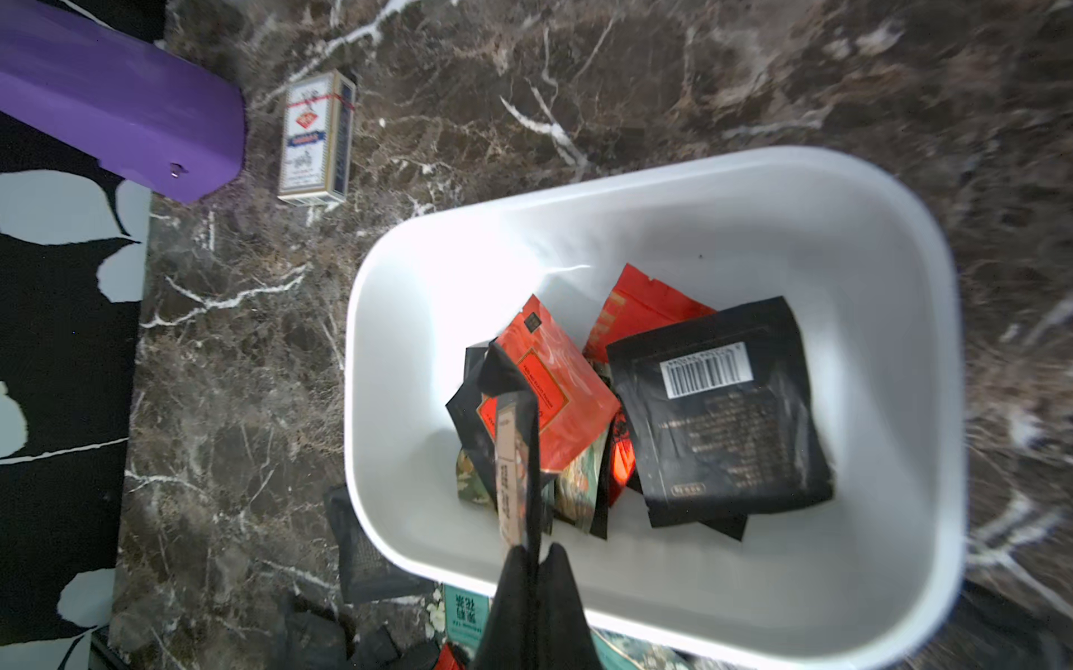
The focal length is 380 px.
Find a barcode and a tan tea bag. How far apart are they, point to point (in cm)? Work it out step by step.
Barcode: pixel (707, 370), depth ≈ 16.8 cm
Tan tea bag: pixel (509, 465), depth ≈ 9.7 cm
Offset in the image plane ≈ 8.6 cm
Depth offset = 16.8 - 9.7 = 7.1 cm
Total distance = sqrt(offset in the image plane^2 + depth offset^2) = sqrt(8.6^2 + 7.1^2) = 11.2 cm
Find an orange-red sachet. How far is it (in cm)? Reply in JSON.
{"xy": [550, 387], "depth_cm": 19.7}
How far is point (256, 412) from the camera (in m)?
0.338
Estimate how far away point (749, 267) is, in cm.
18.3
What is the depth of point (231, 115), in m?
0.345
